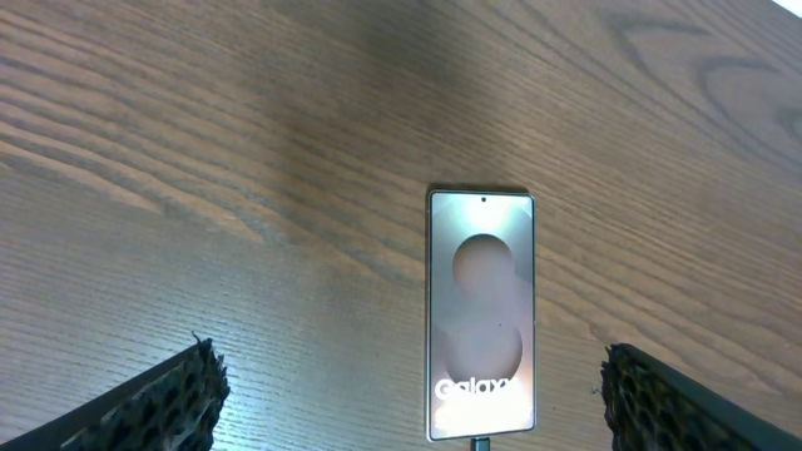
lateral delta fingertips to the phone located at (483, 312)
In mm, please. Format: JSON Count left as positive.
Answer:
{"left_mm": -55}
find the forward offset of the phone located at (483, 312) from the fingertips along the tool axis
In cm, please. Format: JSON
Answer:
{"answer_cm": 15.4}
